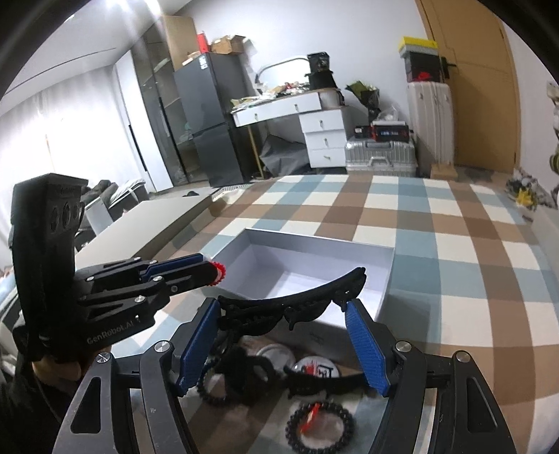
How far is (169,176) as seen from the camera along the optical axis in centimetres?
270.6

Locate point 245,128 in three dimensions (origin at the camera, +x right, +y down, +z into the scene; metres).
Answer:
(-0.342, -0.981, 2.034)

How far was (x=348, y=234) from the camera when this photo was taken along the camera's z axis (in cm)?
32.4

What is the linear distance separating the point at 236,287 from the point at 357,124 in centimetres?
194.8

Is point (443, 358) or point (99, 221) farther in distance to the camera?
point (99, 221)

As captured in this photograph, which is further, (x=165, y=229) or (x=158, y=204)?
(x=158, y=204)

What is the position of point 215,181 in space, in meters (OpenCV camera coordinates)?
(-0.689, -0.495, 2.287)

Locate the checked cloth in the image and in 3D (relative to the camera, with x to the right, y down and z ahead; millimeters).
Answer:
(456, 246), at (251, 22, 238)

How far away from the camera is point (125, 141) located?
256.7 centimetres

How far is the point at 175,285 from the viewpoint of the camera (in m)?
0.138

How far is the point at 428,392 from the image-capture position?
110 millimetres

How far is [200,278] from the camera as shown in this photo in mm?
155

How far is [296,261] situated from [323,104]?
155.8 cm

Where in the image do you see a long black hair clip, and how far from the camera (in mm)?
[291,302], 109 mm

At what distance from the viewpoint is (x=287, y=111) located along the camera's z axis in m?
1.567

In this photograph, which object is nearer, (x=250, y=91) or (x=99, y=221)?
(x=99, y=221)

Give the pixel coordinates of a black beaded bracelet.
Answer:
[319, 430]

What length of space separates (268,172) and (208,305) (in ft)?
6.729

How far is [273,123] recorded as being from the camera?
215.6 centimetres

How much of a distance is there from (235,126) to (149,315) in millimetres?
2109
